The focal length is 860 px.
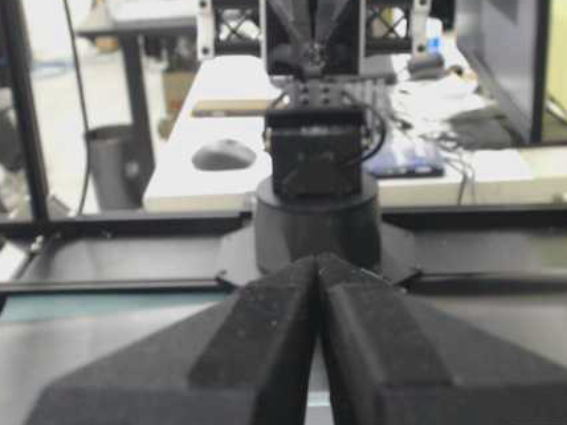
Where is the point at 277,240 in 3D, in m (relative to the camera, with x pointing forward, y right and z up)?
(0.739, -0.005, -0.024)

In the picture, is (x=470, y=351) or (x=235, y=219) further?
(x=235, y=219)

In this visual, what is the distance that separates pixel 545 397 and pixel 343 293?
0.047 meters

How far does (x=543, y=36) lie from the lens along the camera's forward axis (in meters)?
0.986

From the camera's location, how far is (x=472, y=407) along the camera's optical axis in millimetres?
81

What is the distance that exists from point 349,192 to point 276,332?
2.061ft

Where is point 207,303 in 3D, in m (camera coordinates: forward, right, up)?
(0.759, -0.067, -0.081)

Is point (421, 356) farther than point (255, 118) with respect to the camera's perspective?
No

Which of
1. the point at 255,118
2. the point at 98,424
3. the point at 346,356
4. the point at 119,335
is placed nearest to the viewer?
the point at 98,424

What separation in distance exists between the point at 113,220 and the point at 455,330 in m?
0.829

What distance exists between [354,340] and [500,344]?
0.017 m

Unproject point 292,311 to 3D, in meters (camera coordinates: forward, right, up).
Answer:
(0.116, 0.001, -0.013)

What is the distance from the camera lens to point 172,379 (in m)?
0.088

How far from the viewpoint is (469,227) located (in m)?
0.886

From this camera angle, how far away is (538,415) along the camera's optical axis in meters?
0.079

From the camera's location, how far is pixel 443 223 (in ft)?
2.916

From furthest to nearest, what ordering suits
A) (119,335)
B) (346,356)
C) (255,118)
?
(255,118), (119,335), (346,356)

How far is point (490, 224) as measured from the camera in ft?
2.909

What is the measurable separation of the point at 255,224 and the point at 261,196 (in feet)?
0.116

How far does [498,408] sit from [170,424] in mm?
31

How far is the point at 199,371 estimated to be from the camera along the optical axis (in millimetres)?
91

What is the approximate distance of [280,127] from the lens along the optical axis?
713mm

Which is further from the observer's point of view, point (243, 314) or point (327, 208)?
point (327, 208)
